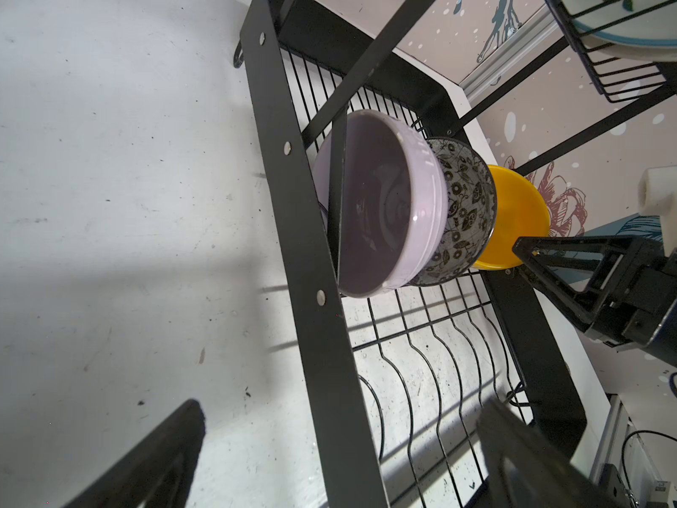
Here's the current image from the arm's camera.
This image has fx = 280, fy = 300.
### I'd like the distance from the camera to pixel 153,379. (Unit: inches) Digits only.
6.0

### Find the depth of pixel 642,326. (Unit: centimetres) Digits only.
18.9

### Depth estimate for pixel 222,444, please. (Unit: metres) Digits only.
0.160

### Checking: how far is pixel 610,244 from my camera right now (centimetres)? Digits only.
21.4

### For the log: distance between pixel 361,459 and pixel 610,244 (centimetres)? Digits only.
23.3

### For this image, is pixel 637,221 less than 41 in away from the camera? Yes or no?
Yes.

